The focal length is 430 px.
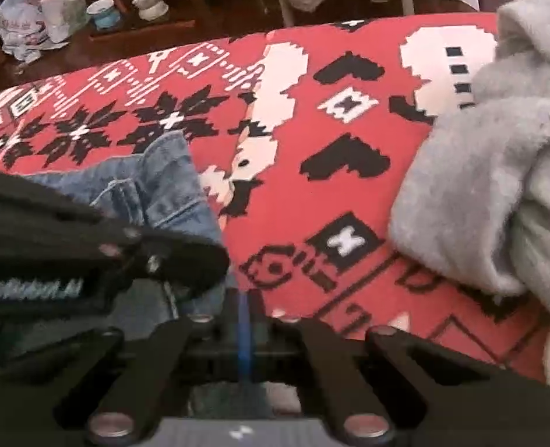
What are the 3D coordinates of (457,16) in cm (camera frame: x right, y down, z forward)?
(13.0, -14.1, 25.8)

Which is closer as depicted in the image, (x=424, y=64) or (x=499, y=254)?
(x=499, y=254)

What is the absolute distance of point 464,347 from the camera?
0.486 ft

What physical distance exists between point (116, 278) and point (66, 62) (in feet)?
5.856

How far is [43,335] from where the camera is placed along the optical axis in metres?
0.186

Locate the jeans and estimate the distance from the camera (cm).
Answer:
(152, 183), 21.7 cm

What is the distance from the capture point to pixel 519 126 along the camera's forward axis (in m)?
0.135

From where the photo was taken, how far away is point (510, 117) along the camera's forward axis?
14.1 cm

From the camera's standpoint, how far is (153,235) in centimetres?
15.1

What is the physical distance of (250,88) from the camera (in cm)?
26.8

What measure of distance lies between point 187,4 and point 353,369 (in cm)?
171.0

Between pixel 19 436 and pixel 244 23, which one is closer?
pixel 19 436

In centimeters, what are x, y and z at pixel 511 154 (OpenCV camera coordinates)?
(8.3, -2.2, 13.4)

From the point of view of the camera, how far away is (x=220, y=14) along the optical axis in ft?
4.570

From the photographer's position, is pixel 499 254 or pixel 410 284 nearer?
pixel 499 254

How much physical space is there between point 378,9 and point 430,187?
1137 mm

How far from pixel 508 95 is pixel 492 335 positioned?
0.314 feet

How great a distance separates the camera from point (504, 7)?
0.174m
